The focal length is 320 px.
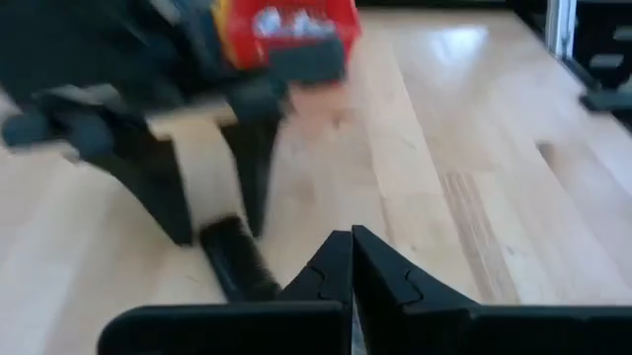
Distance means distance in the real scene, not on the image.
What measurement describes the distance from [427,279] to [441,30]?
15.82 inches

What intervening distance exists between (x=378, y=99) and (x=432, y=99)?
0.166ft

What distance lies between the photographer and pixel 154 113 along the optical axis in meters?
0.16

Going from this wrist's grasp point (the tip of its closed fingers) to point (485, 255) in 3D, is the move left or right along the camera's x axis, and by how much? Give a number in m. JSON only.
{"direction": "right", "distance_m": 0.094}

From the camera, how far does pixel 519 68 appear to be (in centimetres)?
33.9

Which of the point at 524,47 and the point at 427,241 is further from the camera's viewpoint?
the point at 524,47

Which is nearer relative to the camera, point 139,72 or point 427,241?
point 139,72

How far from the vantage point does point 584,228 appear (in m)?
0.21

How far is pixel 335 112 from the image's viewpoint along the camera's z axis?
0.928 feet

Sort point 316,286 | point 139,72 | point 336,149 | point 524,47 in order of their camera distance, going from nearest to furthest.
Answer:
point 316,286
point 139,72
point 336,149
point 524,47

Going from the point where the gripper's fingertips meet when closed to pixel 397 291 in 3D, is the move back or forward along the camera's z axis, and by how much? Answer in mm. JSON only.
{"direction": "back", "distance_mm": 46}

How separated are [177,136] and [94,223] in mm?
89

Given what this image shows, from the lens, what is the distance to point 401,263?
0.08m

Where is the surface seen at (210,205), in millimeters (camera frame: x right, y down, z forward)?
(-74, 17, 218)

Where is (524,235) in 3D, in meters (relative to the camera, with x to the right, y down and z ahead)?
(0.135, 0.036, 0.208)

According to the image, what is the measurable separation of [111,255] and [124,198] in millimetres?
44

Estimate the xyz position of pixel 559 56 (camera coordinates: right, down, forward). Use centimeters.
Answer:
(27.1, -14.0, 35.6)

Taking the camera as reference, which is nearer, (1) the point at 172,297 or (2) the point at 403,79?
(1) the point at 172,297

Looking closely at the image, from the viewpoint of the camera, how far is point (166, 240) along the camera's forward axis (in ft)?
0.66

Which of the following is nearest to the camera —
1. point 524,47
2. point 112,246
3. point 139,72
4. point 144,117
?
point 139,72

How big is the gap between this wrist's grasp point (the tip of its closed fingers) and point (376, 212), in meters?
0.11

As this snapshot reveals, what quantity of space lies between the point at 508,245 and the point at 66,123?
25.9 centimetres

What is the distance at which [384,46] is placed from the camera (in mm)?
359

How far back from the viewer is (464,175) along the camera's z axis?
0.24 metres

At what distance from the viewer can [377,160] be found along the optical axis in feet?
0.81

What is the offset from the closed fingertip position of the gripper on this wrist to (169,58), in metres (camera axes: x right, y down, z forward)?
(-0.077, -0.073, 0.032)

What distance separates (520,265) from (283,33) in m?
0.25
